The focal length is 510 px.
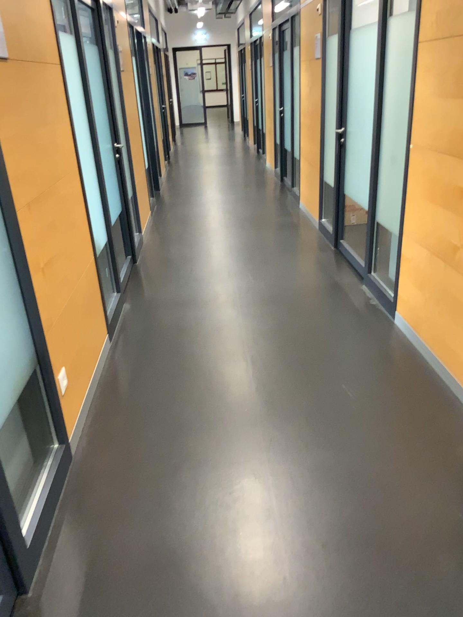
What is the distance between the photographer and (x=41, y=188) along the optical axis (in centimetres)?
203

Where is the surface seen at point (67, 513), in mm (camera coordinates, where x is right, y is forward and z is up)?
(-615, 1931, -799)

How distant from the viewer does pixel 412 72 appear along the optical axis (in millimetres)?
2713

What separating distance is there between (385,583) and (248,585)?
0.43 m

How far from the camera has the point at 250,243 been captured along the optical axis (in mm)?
4859

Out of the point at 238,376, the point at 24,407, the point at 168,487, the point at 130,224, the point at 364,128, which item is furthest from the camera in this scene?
the point at 130,224

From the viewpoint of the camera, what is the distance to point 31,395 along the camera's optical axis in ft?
6.17

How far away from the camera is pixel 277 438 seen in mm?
2268

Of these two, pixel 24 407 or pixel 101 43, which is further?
pixel 101 43

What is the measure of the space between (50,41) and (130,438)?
5.96 feet

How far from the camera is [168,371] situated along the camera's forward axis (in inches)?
112

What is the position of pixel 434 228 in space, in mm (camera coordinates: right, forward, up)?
(1034, 2598, 370)

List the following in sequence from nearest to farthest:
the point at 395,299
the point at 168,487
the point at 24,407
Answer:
the point at 24,407 < the point at 168,487 < the point at 395,299

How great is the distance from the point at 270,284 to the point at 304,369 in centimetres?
125

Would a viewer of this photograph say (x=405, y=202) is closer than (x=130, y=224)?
Yes

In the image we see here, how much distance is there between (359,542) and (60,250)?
1634 mm

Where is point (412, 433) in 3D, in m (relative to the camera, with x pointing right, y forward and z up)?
(0.80, 2.25, -0.58)

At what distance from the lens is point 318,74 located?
4711 mm

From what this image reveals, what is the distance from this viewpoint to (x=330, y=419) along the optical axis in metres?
2.38

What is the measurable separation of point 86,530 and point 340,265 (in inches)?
119

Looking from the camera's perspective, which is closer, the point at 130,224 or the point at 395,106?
the point at 395,106

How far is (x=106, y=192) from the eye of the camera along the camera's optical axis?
3.50 m

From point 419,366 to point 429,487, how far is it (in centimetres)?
91
